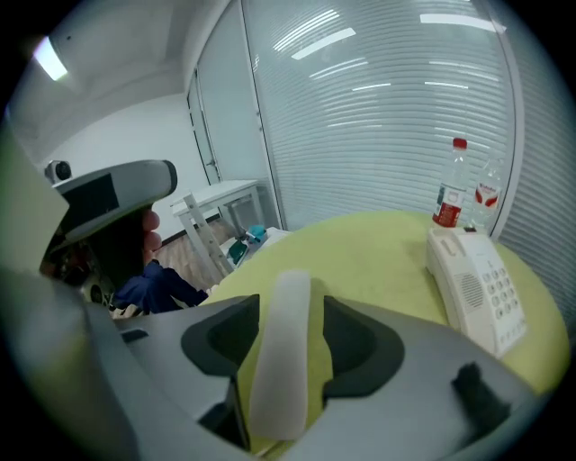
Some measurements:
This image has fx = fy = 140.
From the camera, how far is the round yellow-green table at x=378, y=253? (Unit: cm)
=> ~24.4cm.
From the camera, how far is the spot at x=175, y=180? (Unit: cm)
=> ~7.6cm.
I want to know how far the spot at x=302, y=105 is from the round yellow-green table at x=378, y=253. (Unit: cm)
=> ~68.2cm.
